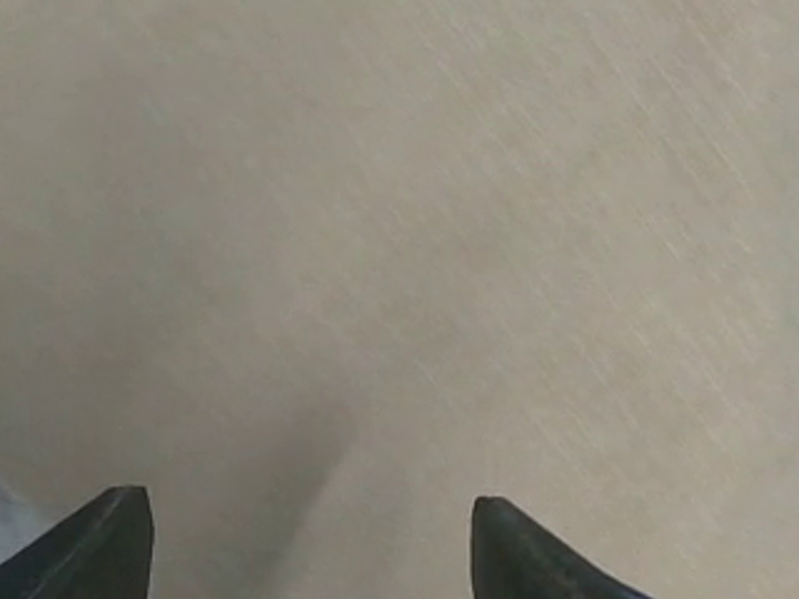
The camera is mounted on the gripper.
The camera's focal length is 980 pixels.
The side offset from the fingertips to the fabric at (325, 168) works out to 0.1 inches right.
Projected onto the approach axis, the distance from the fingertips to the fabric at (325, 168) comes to 2.3 inches.
